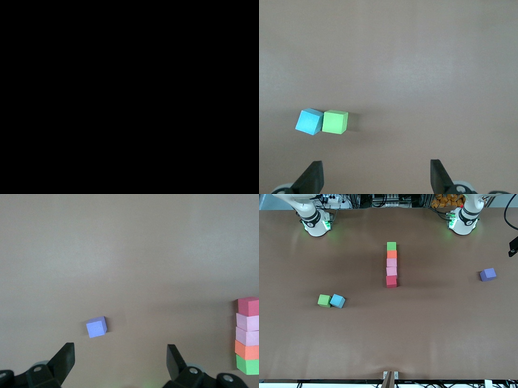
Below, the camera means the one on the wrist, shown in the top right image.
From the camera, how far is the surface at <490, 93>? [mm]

613

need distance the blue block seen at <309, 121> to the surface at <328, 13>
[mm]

351

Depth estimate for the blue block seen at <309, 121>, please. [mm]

546

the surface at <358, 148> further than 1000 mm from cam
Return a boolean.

False

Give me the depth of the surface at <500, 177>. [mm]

625

